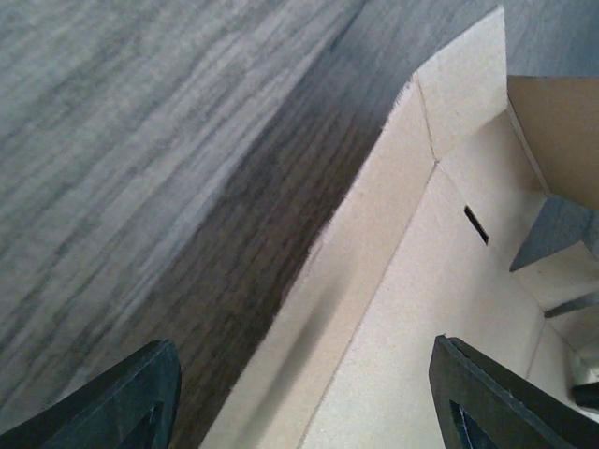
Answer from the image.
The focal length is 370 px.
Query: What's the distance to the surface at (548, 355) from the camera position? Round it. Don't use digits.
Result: Twenty-three centimetres.
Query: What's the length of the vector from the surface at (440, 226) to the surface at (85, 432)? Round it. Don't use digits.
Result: Sixteen centimetres.
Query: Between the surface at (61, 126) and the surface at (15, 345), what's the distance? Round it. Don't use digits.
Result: Six centimetres.
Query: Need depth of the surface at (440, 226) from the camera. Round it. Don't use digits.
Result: Eighteen centimetres.
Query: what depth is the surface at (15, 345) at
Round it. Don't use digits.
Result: Nine centimetres.
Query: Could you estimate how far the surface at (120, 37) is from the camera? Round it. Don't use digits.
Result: Eleven centimetres.
